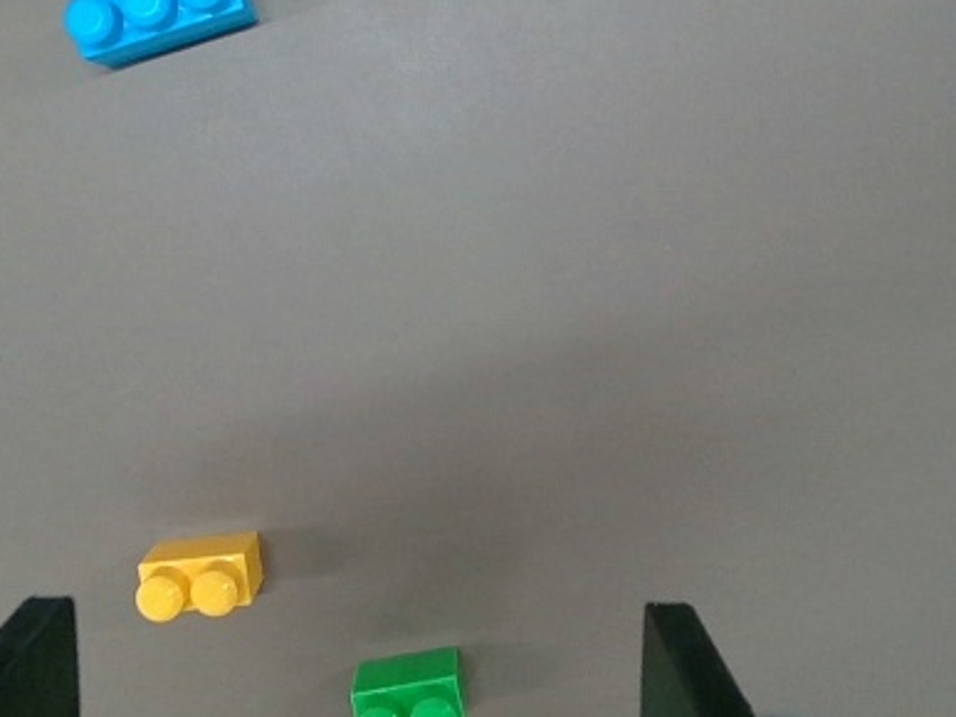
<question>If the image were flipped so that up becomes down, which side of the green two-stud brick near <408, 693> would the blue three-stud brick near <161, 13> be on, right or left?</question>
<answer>left</answer>
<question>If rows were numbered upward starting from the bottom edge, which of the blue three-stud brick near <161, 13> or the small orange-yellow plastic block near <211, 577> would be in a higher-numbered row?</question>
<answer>the blue three-stud brick</answer>
